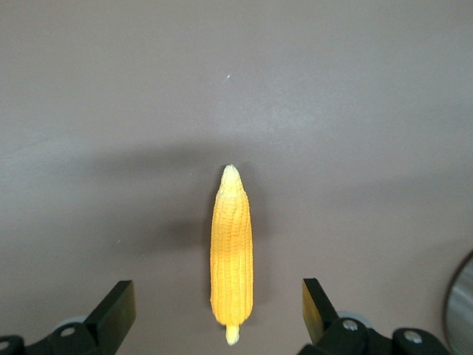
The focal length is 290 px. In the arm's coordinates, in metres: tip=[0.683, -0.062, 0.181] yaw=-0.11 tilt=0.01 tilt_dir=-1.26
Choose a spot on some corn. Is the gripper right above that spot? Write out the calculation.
Corn: pixel (232, 242)
Spot straight below the gripper: (226, 217)
Error right in the picture ~ 0.006 m
Error up in the picture ~ -0.027 m
Picture right, in the arm's axes = (cos(yaw), sin(yaw)) = (cos(-0.11), sin(-0.11)) = (0.994, -0.110)
Picture up, in the arm's axes = (-sin(yaw), cos(yaw)) = (0.110, 0.994)
Move = error right * picture right + error up * picture up = 0.006 * (0.994, -0.110) + (-0.027) * (0.110, 0.994) = (0.003, -0.027) m
Goal = tip + move = (0.683, -0.062) + (0.003, -0.027) = (0.686, -0.089) m
Distance to move = sqrt(0.003**2 + (-0.027)**2) = 0.027 m
Lined up (within 0.02 m)? 0.027 >= 0.02, so no
